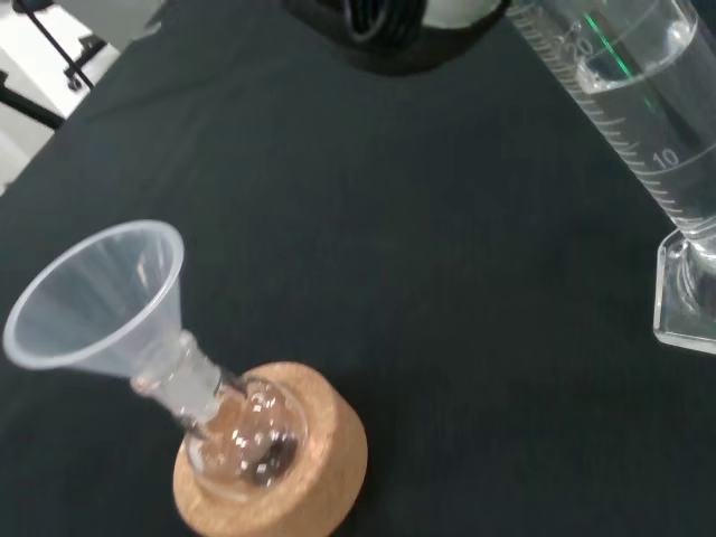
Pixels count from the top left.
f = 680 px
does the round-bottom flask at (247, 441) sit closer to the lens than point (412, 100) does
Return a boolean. true
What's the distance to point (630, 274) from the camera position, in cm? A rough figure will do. I'd estimate 30 cm.
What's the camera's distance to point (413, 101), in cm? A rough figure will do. Maybe 47 cm.
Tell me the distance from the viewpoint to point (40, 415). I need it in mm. Roughly 420 mm.
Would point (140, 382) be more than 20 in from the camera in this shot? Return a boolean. false
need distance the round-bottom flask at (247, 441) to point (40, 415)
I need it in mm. roughly 227 mm
